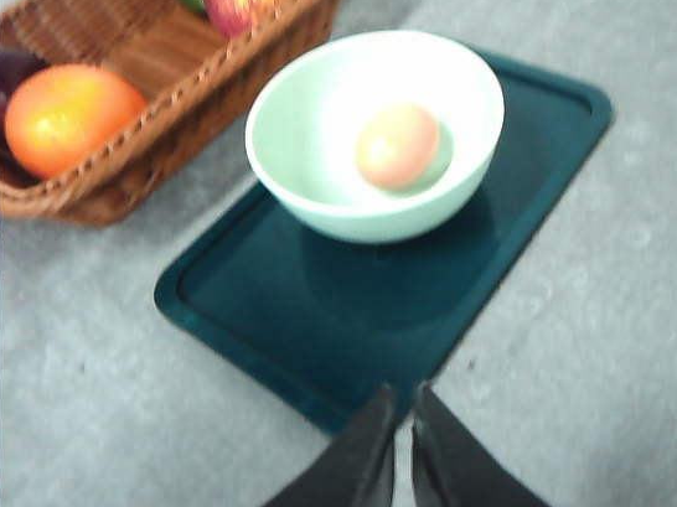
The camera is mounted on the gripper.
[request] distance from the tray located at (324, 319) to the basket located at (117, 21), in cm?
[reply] 31.7cm
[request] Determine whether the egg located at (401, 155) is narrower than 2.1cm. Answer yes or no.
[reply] no
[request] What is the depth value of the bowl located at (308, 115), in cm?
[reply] 32.7cm
